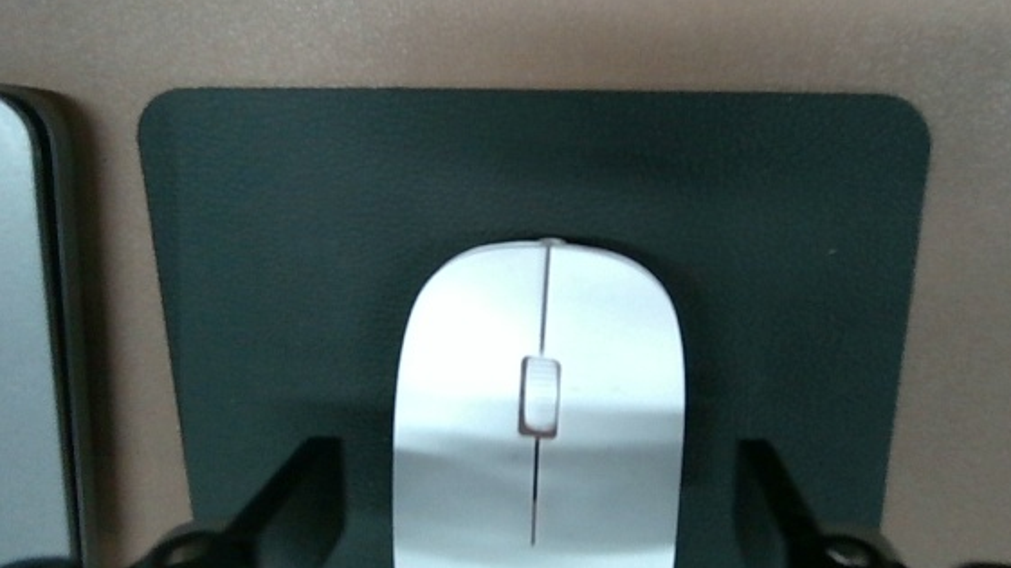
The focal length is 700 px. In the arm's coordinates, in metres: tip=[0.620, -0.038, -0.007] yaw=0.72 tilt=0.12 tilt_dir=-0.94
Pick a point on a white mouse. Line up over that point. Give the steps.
White mouse: pixel (536, 444)
Spot straight below the gripper: (538, 481)
Error right in the image ≈ 0.001 m
Error up in the image ≈ 0.021 m
Image right, in the arm's axes = (cos(yaw), sin(yaw)) = (cos(0.72), sin(0.72)) = (0.752, 0.659)
Image up, in the arm's axes = (-sin(yaw), cos(yaw)) = (-0.659, 0.752)
Move = error right × image right + error up × image up = 0.001 × (0.752, 0.659) + 0.021 × (-0.659, 0.752) = (-0.013, 0.016) m
Target = tip + move = (0.620, -0.038) + (-0.013, 0.016) = (0.607, -0.022) m
Length of the move = √((-0.013)² + 0.016²) = 0.021 m
Lined up before the move (within 0.02 m)? 0.021 ≥ 0.02, so no
